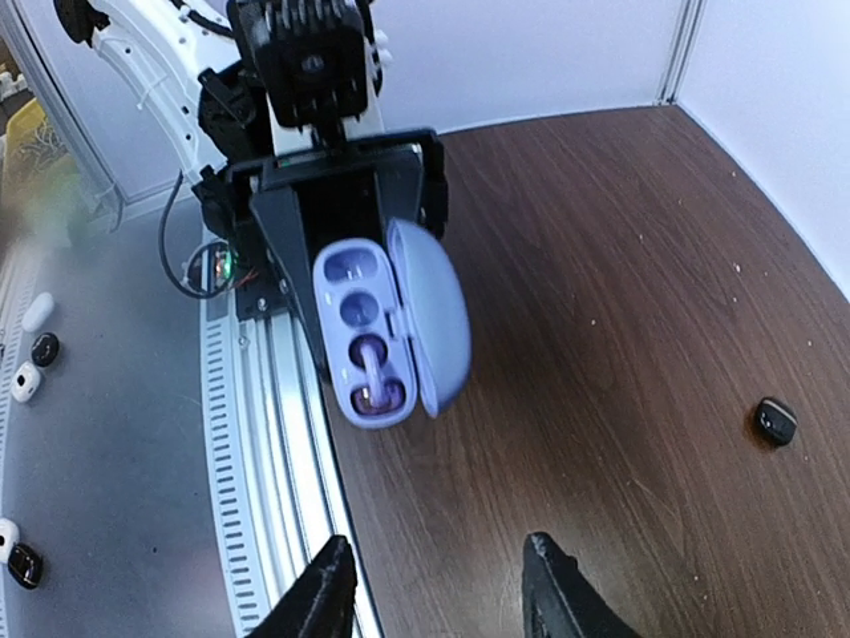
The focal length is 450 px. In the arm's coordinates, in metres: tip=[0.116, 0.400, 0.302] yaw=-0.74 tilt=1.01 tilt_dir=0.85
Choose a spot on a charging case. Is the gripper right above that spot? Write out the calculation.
Charging case: at (361, 299)
Spot straight below the gripper: (452, 577)
Offset right in the picture ≈ -0.025 m
Offset up in the picture ≈ 0.083 m
Picture right, in the arm's axes = (cos(yaw), sin(yaw)) = (cos(-0.74), sin(-0.74)) = (0.738, -0.674)
Picture up, in the arm's axes = (-sin(yaw), cos(yaw)) = (0.674, 0.738)
Move = offset right * picture right + offset up * picture up = -0.025 * (0.738, -0.674) + 0.083 * (0.674, 0.738) = (0.037, 0.078) m
New position = tip + move = (0.116, 0.400) + (0.037, 0.078) = (0.153, 0.478) m
Distance to move = sqrt(0.037^2 + 0.078^2) = 0.086 m
Lined up (within 0.02 m)? 0.086 >= 0.02, so no
